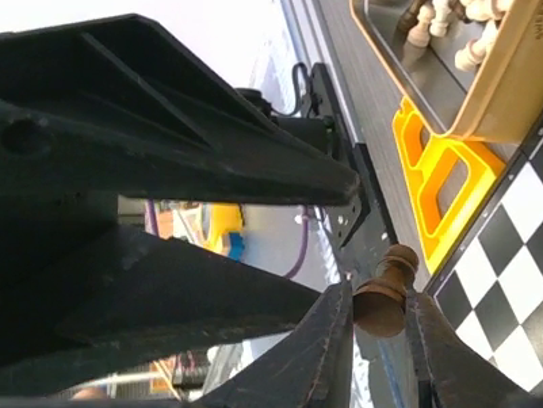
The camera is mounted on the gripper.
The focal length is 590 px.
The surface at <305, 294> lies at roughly 193mm from the camera.
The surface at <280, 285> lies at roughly 196mm from the camera.
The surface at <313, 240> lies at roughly 656mm from the camera.
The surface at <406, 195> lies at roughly 461mm from the camera.
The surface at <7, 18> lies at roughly 808mm from the camera.
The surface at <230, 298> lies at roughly 185mm from the camera.
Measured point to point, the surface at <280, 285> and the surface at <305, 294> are 9mm apart.
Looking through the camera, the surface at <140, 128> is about 156mm away.
